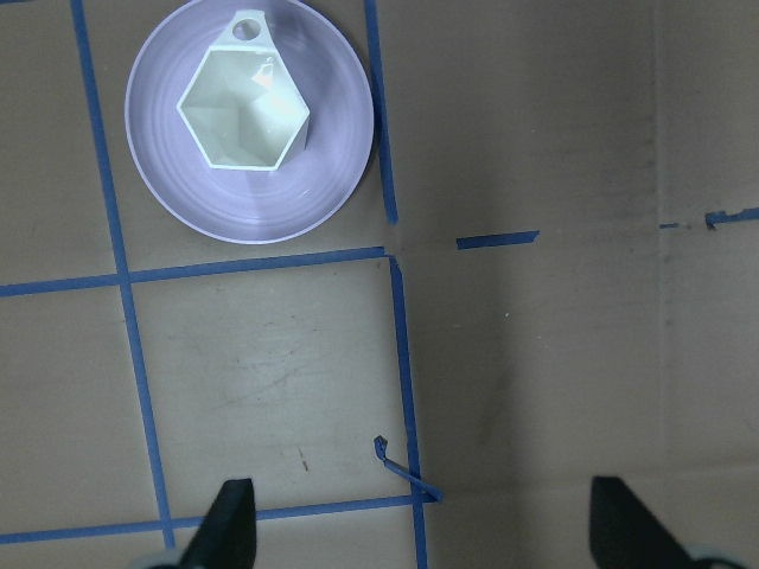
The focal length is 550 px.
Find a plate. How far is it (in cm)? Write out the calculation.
Position in the image: (238, 213)
Edge pixels: (125, 122), (372, 122)
Apparent span = 372 − 125 = 247 px
True span ≈ 20.0 cm
Distance from the camera = focal length × true span ÷ apparent span = 550 × 20.0 ÷ 247 = 44.5 cm
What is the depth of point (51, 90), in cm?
46.0
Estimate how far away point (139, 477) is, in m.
0.517
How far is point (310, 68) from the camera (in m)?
0.458
